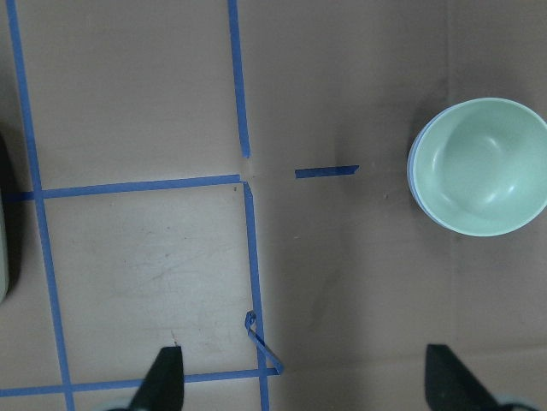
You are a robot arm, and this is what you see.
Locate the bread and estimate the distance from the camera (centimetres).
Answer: Not in this picture
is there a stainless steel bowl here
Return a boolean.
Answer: False
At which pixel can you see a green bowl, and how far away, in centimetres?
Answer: (482, 167), 45 centimeters
